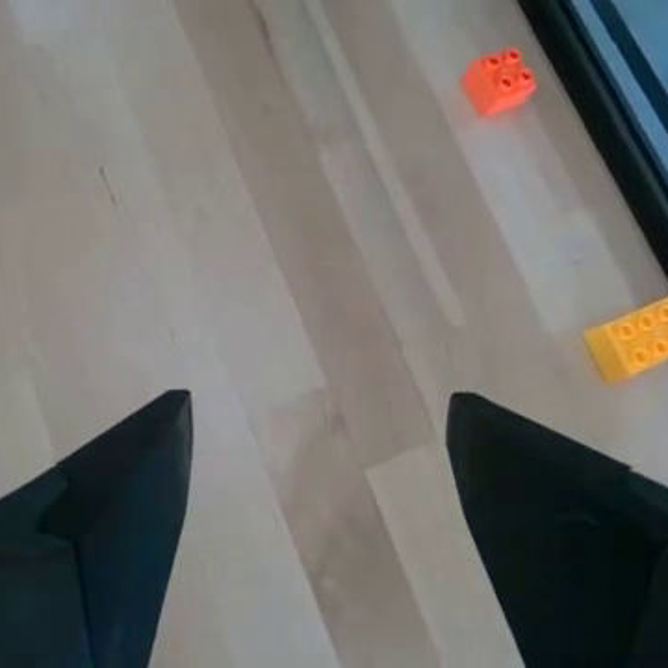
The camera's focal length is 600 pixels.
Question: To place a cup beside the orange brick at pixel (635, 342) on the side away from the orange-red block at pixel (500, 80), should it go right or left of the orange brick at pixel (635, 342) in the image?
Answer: Right.

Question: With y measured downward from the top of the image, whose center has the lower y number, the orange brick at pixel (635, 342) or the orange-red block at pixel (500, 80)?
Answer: The orange-red block.

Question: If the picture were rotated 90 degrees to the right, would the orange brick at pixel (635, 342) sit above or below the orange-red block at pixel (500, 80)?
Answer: Below.

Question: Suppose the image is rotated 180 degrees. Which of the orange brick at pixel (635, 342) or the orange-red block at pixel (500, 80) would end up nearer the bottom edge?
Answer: The orange-red block.

